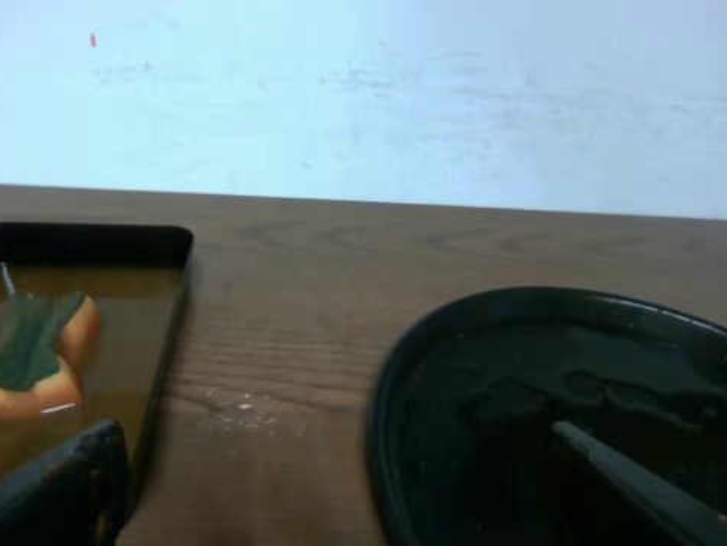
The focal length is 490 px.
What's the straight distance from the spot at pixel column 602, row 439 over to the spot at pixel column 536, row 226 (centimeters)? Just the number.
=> 33.7
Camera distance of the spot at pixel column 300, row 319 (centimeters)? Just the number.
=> 40.0
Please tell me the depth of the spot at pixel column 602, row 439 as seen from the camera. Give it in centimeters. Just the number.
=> 32.4
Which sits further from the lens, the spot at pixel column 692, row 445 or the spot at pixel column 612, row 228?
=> spot at pixel column 612, row 228
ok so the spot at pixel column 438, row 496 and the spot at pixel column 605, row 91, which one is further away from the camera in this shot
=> spot at pixel column 605, row 91
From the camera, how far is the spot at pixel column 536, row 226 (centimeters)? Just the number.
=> 61.3
